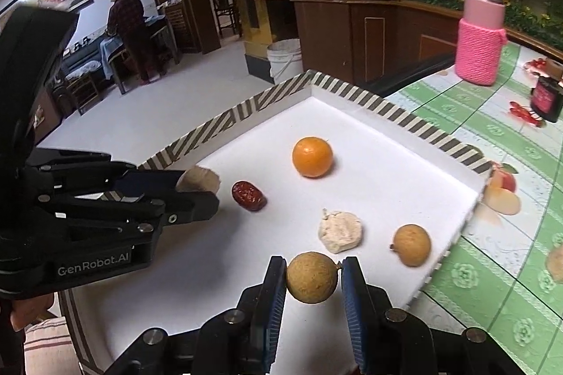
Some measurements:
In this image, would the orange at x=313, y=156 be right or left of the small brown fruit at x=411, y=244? left
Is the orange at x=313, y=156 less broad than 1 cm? no
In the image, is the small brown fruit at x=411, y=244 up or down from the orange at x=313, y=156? down
